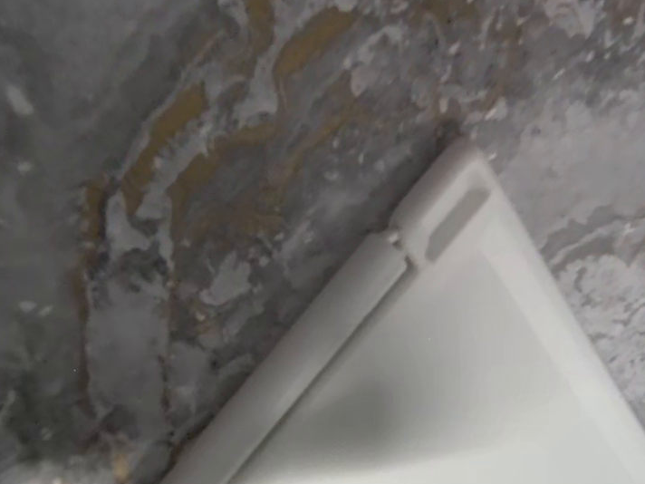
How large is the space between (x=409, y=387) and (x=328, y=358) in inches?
0.74

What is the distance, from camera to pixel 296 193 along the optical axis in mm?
95

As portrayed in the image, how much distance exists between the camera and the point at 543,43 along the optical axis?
110 mm

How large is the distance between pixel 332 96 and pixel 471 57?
0.083 ft

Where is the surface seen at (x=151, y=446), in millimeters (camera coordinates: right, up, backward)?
(-28, -31, -93)

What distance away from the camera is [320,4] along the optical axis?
9.1 centimetres

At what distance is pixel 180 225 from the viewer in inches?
3.49

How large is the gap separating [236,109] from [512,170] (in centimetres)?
5.2

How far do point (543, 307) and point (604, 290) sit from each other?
1.6 cm

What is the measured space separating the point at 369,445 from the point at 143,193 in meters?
0.060

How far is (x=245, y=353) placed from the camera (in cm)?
9.7

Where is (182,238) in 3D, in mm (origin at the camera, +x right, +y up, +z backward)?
(-21, 0, -89)

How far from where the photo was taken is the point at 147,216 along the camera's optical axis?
0.086 m

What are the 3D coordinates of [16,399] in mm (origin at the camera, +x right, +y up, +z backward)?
(-44, -21, -83)

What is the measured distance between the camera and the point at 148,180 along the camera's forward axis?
0.085 m

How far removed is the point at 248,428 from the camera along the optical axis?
0.100 m

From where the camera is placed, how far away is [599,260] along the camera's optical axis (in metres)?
0.127

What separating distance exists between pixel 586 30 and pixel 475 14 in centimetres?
2.4
